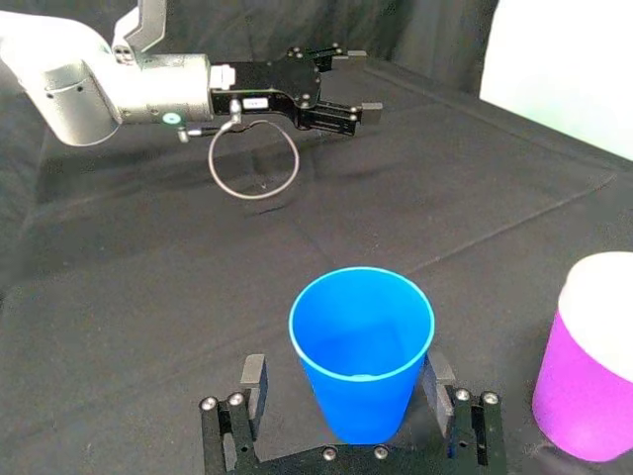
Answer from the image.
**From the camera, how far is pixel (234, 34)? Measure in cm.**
roughly 70.1 cm

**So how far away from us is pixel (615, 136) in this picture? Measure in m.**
roughly 0.663 m

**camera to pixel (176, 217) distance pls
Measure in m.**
roughly 0.386 m

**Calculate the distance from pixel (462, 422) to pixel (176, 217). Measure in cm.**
roughly 32.5 cm

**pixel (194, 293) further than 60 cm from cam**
no

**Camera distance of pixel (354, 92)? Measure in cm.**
roughly 62.1 cm

